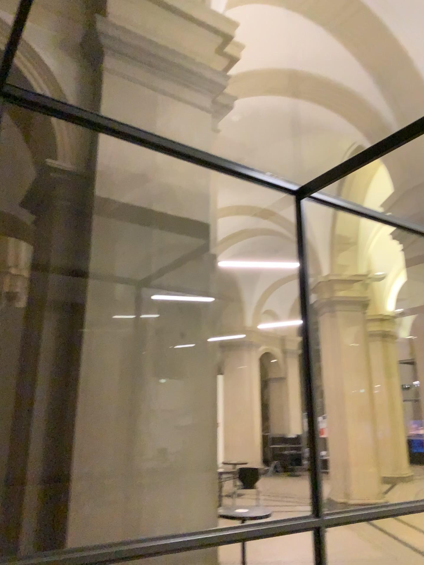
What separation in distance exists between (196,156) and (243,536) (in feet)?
7.01

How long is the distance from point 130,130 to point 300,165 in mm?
1159

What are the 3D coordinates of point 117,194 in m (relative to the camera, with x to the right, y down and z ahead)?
(-0.59, -0.52, 2.97)

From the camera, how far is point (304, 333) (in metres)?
2.99

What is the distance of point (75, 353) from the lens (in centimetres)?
262

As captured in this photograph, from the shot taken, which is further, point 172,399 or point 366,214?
point 366,214

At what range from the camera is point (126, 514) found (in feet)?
8.22

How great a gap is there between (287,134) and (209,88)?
62 centimetres

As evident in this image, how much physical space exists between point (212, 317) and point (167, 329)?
1.66 feet

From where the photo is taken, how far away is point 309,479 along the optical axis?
2736mm

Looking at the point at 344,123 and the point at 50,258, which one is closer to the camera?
the point at 344,123

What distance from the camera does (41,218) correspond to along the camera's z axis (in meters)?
3.04

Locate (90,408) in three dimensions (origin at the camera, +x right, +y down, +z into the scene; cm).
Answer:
(-66, 72, 256)

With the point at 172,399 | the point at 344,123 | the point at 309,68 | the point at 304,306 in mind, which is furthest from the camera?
the point at 304,306

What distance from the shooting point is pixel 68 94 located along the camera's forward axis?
2.39m

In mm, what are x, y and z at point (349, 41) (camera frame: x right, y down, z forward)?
(597, -1016, 2035)

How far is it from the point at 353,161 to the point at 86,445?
89.2 inches

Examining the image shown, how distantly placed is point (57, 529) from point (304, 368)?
1.62 metres

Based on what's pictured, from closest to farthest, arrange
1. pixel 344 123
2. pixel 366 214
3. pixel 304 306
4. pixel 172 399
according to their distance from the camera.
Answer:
pixel 344 123, pixel 172 399, pixel 304 306, pixel 366 214

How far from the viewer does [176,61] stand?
216cm

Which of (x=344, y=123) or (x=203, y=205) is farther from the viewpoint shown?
(x=203, y=205)

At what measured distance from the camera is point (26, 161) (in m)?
2.96

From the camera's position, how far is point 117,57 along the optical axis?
83.4 inches
